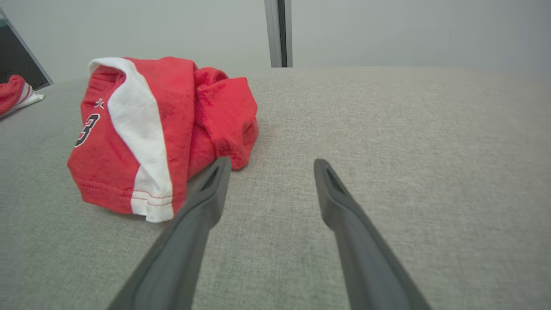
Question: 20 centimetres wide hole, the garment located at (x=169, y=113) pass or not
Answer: yes

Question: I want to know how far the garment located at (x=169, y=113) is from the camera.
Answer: It's roughly 0.155 metres from the lens.

